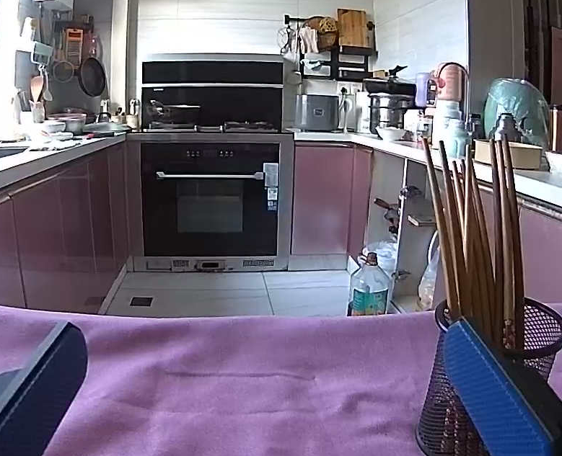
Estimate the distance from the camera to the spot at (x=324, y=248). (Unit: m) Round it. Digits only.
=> 2.6
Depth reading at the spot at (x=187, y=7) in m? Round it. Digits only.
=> 2.6
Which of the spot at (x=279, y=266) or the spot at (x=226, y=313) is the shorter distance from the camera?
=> spot at (x=226, y=313)
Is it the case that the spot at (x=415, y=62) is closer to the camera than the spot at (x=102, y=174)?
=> no
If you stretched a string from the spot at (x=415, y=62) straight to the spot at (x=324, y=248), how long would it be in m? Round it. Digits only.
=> 1.2
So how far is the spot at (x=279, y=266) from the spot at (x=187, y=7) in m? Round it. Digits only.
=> 1.8
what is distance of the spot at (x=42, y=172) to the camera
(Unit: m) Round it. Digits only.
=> 1.1
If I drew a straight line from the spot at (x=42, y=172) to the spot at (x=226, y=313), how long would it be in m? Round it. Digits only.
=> 1.2
